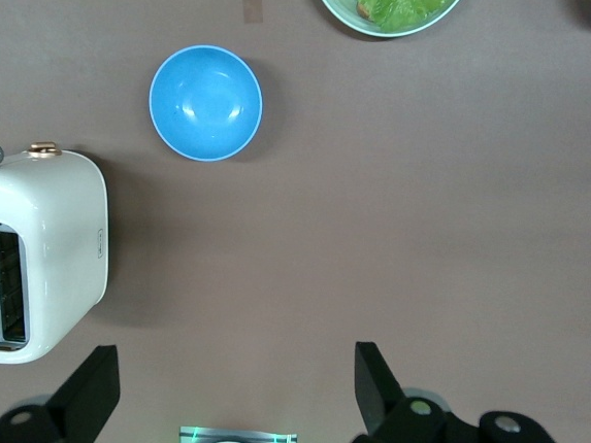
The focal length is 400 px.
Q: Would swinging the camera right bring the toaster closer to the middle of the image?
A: No.
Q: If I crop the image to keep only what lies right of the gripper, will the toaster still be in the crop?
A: No.
